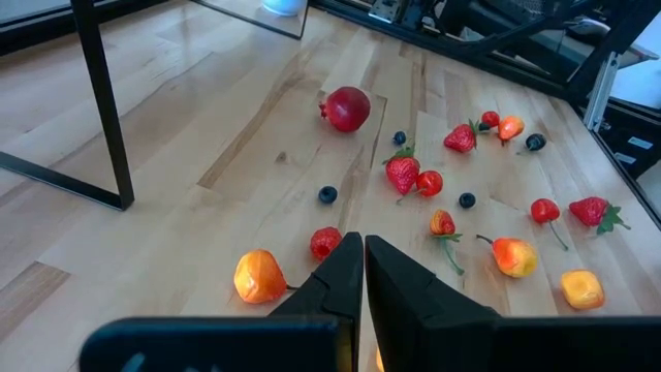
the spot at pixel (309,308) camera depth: 0.06 m
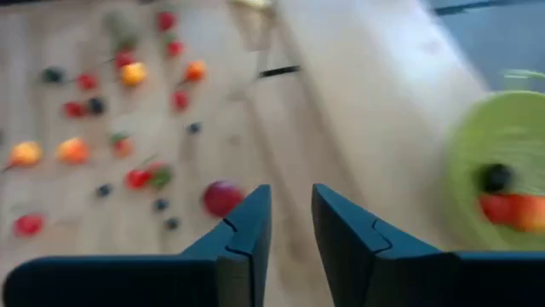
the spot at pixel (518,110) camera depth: 0.23 m
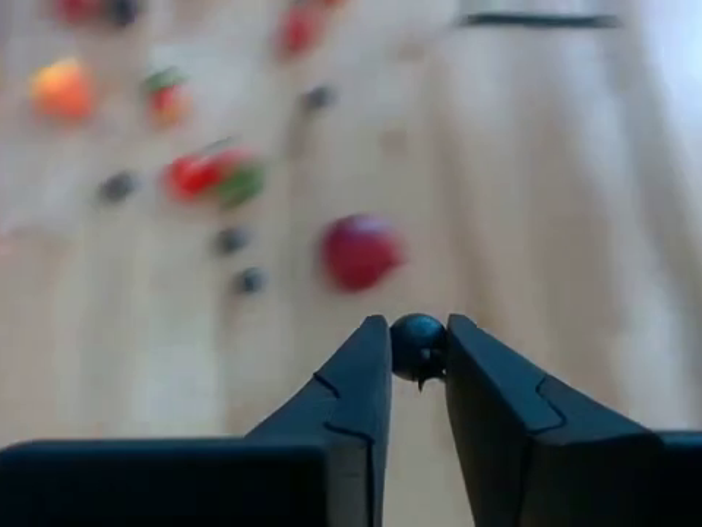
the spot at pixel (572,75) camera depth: 0.38 m
